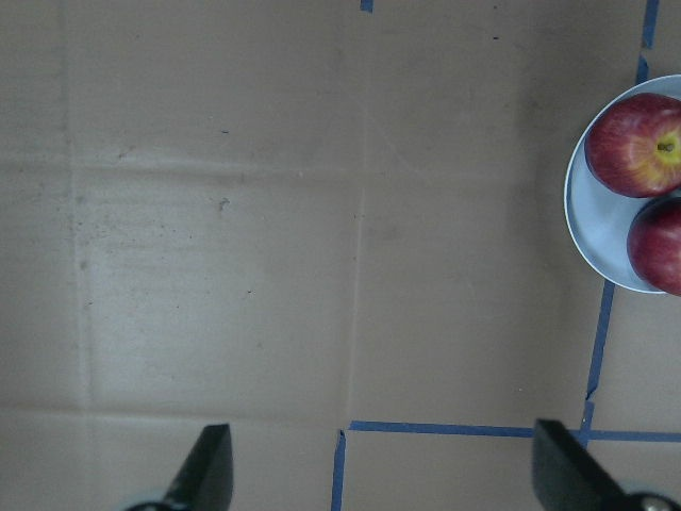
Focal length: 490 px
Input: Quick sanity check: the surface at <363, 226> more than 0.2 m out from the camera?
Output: yep
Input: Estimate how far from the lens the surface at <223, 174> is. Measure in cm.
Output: 42.5 cm
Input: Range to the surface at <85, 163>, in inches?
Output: 16.6 in
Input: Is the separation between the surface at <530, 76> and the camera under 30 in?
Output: yep
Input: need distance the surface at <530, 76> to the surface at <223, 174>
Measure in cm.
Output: 27.2 cm
